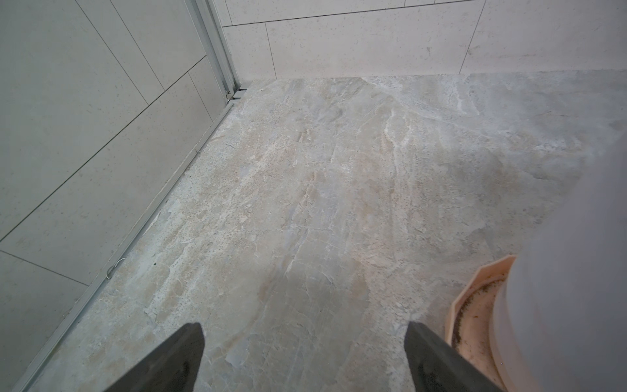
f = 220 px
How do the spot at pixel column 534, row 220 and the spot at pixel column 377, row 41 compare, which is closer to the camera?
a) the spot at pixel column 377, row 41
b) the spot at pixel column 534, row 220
b
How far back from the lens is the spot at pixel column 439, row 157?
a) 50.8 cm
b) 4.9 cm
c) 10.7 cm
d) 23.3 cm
d
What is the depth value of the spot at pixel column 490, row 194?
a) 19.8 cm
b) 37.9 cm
a
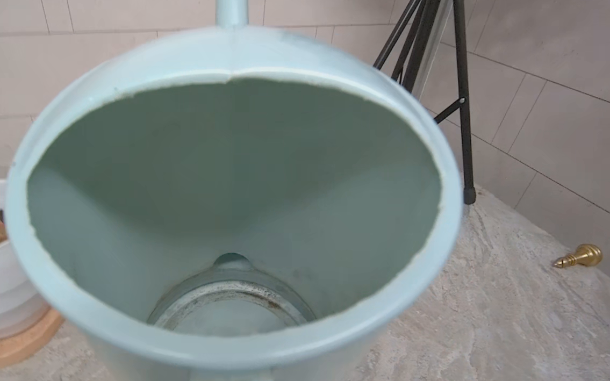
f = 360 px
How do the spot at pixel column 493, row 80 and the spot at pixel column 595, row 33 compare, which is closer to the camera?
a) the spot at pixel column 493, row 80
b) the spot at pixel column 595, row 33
b
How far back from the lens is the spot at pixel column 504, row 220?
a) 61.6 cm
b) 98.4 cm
a
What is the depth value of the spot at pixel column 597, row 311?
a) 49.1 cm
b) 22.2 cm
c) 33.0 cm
a
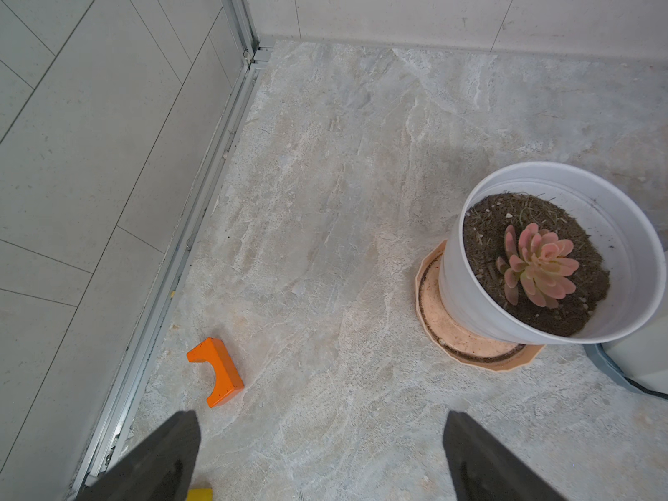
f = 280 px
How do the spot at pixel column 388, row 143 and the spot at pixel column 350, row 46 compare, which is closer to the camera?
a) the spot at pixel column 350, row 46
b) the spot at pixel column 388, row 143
b
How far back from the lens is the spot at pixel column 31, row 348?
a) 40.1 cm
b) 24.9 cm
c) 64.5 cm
b
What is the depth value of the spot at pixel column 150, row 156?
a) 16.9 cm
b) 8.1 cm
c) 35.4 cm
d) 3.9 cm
c
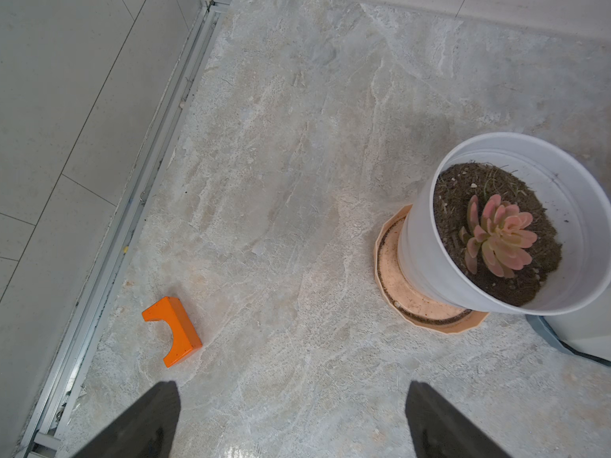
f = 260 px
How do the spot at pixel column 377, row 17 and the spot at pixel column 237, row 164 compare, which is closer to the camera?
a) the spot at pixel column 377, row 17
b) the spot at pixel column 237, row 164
b
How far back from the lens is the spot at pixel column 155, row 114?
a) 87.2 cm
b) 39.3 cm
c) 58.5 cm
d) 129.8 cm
b
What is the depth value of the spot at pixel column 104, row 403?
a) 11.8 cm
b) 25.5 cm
b
